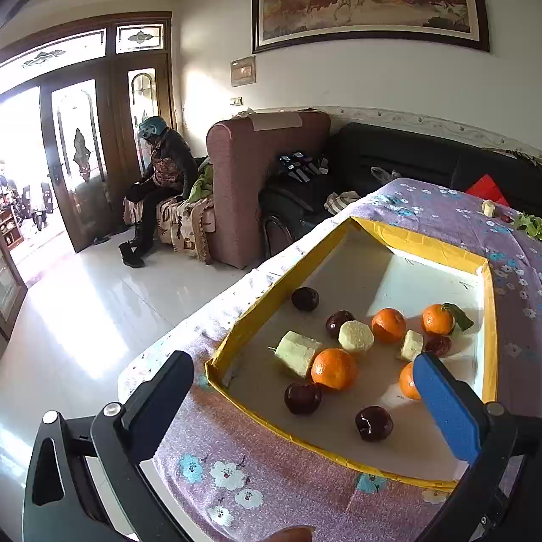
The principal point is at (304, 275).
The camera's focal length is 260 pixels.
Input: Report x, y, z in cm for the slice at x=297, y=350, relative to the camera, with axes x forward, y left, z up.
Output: (20.6, 0.6, -6.0)
